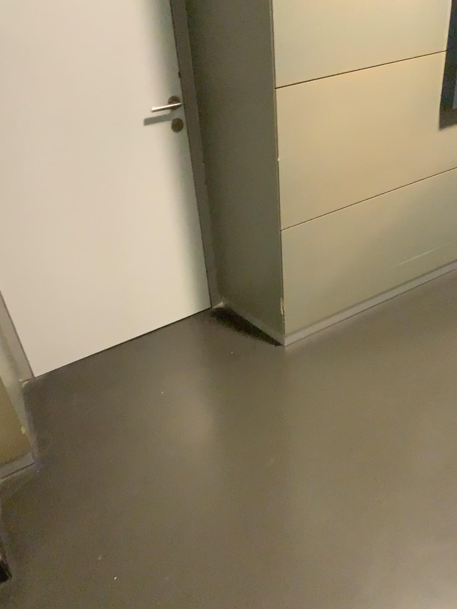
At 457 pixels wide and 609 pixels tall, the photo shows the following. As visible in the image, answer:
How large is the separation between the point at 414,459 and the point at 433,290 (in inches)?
42.3

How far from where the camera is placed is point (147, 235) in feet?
7.32

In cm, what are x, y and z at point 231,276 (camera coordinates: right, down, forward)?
(2, -10, 237)

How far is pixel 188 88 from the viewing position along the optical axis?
2025mm

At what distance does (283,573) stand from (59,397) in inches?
46.0

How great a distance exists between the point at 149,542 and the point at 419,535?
79cm

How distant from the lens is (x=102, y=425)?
6.44 ft

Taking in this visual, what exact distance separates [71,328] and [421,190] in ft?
5.48

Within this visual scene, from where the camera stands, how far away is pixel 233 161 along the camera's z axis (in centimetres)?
199

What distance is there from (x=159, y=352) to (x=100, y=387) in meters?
0.32

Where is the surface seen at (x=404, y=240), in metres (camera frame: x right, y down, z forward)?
(0.82, -0.27, 2.37)

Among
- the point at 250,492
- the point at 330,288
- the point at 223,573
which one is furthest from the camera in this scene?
the point at 330,288

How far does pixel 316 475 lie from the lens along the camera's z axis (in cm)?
168

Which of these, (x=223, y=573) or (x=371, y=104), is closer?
(x=223, y=573)

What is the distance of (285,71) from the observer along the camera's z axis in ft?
5.50

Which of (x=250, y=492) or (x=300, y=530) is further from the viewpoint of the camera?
(x=250, y=492)

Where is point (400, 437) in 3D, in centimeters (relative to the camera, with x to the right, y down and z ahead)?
(61, 49, 179)

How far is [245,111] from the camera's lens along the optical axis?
1.80 meters

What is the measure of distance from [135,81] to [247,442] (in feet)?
4.61

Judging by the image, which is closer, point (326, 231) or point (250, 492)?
point (250, 492)

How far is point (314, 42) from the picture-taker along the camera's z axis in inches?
66.2

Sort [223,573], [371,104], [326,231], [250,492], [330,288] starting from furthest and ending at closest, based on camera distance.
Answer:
[330,288] → [326,231] → [371,104] → [250,492] → [223,573]

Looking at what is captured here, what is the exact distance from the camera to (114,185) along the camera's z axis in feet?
6.73
